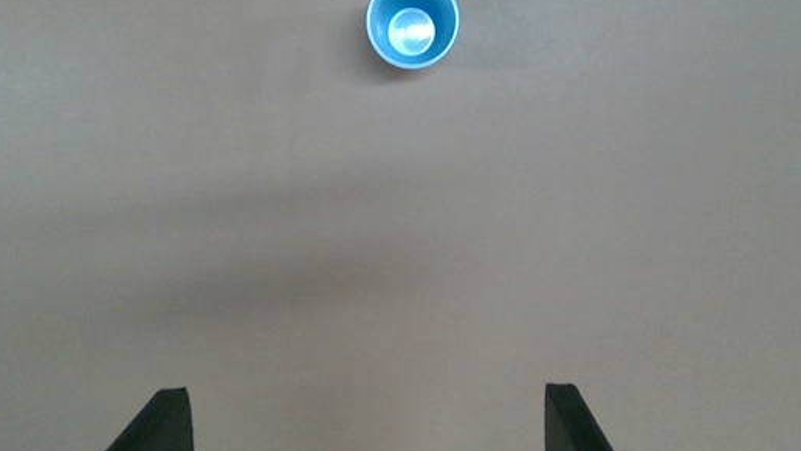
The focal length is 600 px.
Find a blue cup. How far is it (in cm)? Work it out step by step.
Position in the image: (412, 13)
Edges: (366, 20), (459, 20)
Apparent size = 459 - 366 = 93 px
True size: about 8.8 cm
Depth = focal length * true size / apparent size = 600 * 8.8 / 93 = 56.8 cm
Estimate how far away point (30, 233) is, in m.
0.644
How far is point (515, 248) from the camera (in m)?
0.642
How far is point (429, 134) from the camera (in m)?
0.625
